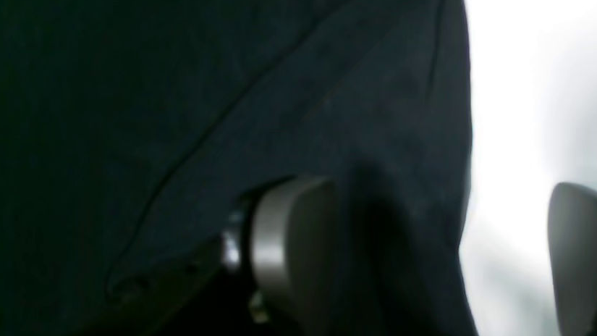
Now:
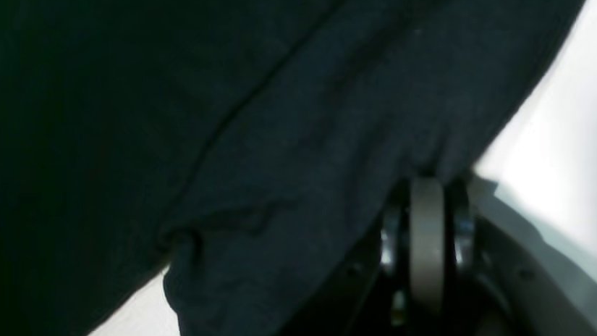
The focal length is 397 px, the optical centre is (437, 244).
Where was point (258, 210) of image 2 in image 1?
hidden
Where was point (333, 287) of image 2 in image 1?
on the gripper
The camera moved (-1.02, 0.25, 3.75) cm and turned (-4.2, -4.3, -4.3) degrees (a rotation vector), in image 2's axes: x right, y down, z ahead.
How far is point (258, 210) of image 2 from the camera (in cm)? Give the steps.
Match in image 1: hidden, so can't triangulate
Estimated depth ≈ 15.9 cm
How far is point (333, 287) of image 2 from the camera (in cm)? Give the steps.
Match in image 1: it moves with the camera, so can't triangulate
Estimated depth ≈ 8.0 cm
